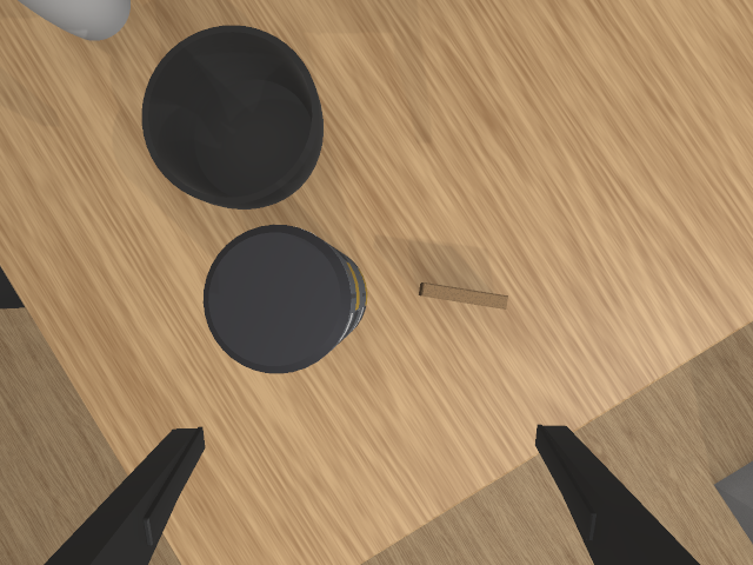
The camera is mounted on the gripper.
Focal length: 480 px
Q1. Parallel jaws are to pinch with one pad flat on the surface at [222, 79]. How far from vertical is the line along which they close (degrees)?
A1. About 72 degrees

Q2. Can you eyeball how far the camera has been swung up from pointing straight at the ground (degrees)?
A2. About 3 degrees

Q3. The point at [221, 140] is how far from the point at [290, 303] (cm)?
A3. About 17 cm

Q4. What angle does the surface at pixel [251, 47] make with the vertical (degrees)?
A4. About 4 degrees

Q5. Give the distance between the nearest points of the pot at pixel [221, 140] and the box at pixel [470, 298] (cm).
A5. About 10 cm

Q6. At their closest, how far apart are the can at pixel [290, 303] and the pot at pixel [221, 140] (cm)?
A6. About 3 cm

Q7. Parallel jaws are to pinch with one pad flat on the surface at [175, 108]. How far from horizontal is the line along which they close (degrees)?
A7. About 9 degrees

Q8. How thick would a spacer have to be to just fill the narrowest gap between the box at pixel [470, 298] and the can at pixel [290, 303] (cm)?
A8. About 3 cm

